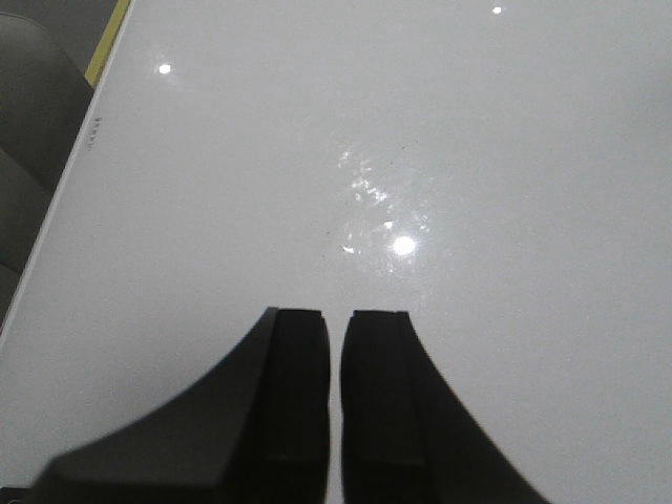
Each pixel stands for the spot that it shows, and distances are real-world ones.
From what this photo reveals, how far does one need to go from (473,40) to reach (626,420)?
13.63 inches

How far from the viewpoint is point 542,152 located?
401mm

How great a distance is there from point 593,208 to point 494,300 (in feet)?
0.333

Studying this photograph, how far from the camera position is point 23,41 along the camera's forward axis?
641 mm

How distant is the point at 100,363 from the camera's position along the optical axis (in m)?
0.379

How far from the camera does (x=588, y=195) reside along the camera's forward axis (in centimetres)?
37.3

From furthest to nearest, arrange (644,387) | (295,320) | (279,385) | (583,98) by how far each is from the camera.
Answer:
(583,98) > (644,387) > (295,320) > (279,385)

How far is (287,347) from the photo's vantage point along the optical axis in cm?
10.3

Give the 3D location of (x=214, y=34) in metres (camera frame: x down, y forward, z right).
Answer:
(-0.217, 0.577, -0.136)

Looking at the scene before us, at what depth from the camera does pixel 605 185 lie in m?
0.375

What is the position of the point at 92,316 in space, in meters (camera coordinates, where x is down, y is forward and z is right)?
(0.068, 0.403, -0.189)

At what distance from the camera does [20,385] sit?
382 millimetres

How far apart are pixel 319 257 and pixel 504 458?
32.3 centimetres

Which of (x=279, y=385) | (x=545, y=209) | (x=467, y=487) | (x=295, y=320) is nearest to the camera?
(x=467, y=487)

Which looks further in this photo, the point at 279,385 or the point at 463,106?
the point at 463,106

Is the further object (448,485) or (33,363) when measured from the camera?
(33,363)

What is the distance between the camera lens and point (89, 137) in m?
0.524

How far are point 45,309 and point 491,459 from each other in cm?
43.0

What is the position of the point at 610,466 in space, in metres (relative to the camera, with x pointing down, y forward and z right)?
(0.129, 0.282, 0.149)

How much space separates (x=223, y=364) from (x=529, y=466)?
10.24 inches

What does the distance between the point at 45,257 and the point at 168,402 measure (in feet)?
1.414

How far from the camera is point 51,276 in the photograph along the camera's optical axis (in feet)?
1.419
